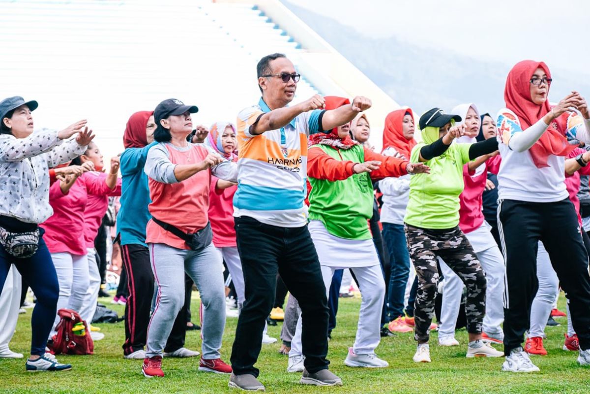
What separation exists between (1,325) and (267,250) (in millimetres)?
5142

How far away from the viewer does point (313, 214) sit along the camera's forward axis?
13350 millimetres

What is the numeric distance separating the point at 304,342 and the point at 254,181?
1207 millimetres

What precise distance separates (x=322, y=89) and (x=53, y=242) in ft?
132

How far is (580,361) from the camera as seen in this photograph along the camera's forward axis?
39.4ft

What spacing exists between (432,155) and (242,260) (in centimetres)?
273

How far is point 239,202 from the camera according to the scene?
35.7ft

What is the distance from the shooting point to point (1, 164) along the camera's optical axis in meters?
12.4

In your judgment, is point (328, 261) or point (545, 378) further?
point (328, 261)

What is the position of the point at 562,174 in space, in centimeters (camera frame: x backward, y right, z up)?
(-1196, 200, 17)

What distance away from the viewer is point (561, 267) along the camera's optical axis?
38.6 ft

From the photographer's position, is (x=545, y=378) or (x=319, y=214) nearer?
(x=545, y=378)

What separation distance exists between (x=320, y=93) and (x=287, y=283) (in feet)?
143

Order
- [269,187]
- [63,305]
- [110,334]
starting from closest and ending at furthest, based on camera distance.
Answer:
[269,187] → [63,305] → [110,334]

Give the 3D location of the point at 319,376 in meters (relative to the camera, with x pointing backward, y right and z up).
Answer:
(-11.01, 0.17, -1.23)

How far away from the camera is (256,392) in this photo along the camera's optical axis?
10392mm

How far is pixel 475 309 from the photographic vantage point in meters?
14.0

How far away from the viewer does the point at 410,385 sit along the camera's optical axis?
10.7 m

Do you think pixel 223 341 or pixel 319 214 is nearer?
pixel 319 214

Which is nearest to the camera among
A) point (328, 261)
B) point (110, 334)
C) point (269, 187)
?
point (269, 187)

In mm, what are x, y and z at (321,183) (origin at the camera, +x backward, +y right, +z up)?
(-13164, 220, 111)

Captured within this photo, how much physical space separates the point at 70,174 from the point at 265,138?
3.07 m

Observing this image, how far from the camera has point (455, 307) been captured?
15.7m
